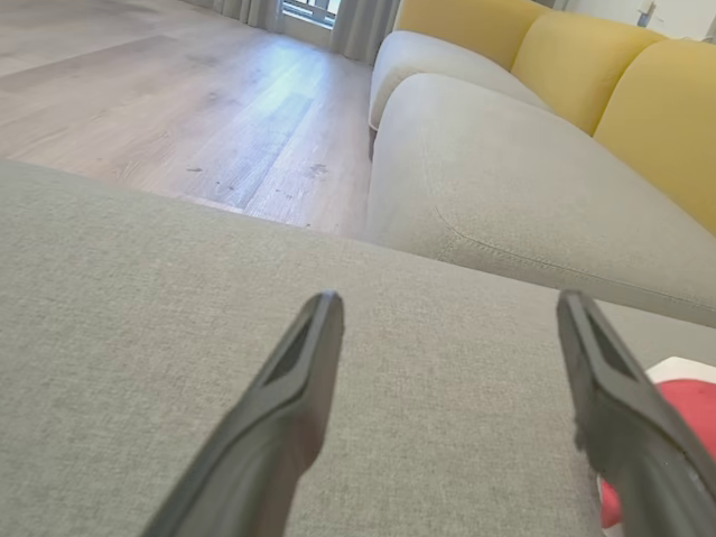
[request] What is the distance between the camera and the point at <273, 530>? Answer in a sentence.
[reply] The photo places the point at <273, 530> at a depth of 0.2 feet.
[request] nearer the camera? the point at <355, 126> or the point at <49, 150>
Answer in a sentence.
[reply] In the depth comparison of the point at <355, 126> and the point at <49, 150>, the closer one is the point at <49, 150>.
[request] Give me the direct distance from the point at <28, 8> to the point at <544, 302>. Answer in a sentence.
[reply] The point at <28, 8> and the point at <544, 302> sit about 8.3 feet from each other.
[request] If I drew a straight line from the point at <355, 126> to the point at <273, 530>, how long would it be? Reply in plain English.
[reply] Straight-line distance, the point at <355, 126> to the point at <273, 530>: 6.9 feet.
[request] The point at <544, 302> — depth? Answer in a sentence.
[reply] The depth of the point at <544, 302> is 1.3 feet.
[request] What's the spatial distance between the point at <681, 51> and the point at <49, 150>? Answer in a sentence.
[reply] The point at <681, 51> and the point at <49, 150> sit about 4.9 feet from each other.
